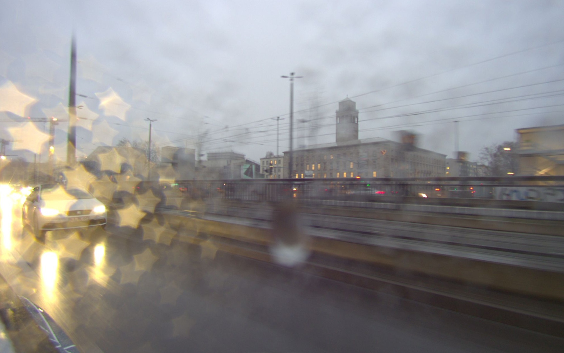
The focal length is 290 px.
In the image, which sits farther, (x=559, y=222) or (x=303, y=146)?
(x=303, y=146)

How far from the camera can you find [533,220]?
30.1 ft

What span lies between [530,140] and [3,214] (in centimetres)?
4950

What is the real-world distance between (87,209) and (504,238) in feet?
41.4

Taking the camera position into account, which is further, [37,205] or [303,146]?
[303,146]

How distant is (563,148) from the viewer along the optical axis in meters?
33.7

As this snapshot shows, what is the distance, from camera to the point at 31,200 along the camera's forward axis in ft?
31.0

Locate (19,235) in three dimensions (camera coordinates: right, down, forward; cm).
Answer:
(-769, 173, 875)

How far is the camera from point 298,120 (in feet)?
53.5

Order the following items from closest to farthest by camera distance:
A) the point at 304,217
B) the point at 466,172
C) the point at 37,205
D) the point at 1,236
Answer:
the point at 1,236, the point at 37,205, the point at 304,217, the point at 466,172

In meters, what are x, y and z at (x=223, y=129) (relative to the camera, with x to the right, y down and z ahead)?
(-5.40, -4.48, 29.42)

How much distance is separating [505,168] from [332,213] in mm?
34787

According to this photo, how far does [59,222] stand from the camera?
906 cm

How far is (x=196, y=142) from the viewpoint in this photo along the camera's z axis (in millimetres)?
20673

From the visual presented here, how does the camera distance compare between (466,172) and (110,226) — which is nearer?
(110,226)

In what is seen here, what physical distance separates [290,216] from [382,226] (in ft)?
13.8

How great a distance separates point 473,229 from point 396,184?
2.55 metres

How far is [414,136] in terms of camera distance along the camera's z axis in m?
25.7

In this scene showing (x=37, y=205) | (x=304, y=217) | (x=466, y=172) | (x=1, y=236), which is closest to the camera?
(x=1, y=236)

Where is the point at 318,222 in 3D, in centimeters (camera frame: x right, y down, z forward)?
(169, 186, 1197)

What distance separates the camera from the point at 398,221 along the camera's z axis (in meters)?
9.89

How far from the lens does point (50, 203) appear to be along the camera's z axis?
9235 millimetres

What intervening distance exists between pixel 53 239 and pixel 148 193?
2.93 metres
